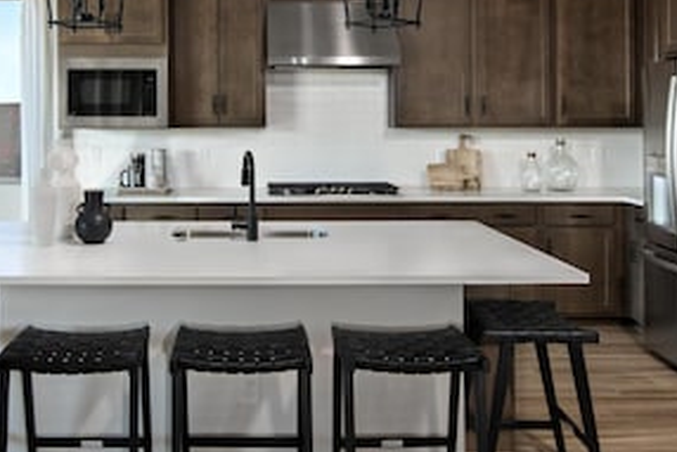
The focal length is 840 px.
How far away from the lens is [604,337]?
5425 mm

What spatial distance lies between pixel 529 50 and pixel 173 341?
3.82m

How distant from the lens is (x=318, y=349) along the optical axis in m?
2.95

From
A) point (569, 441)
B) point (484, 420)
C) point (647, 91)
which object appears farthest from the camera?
point (647, 91)

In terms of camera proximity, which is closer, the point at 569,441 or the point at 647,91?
the point at 569,441

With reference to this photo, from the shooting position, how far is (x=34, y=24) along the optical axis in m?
5.48

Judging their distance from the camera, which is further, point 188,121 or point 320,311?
point 188,121

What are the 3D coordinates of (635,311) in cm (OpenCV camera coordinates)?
(183, 52, 555)

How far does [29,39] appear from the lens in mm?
5477

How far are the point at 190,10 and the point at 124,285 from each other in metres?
3.28

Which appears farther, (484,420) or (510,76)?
(510,76)

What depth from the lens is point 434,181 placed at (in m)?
5.84

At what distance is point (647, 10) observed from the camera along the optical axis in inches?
228

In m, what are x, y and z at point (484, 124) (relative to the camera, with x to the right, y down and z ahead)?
(0.96, -0.69, 5.75)

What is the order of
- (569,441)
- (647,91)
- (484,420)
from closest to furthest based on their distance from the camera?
(484,420), (569,441), (647,91)

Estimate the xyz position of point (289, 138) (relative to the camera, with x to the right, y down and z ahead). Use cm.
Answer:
(-35, -62, 586)

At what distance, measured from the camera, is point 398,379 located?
2989mm

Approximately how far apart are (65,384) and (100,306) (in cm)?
30

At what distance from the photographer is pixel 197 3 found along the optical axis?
17.8 feet

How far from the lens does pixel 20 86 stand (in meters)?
5.71

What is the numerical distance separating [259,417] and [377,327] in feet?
1.70

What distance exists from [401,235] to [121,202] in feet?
7.39

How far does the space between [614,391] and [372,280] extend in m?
2.26
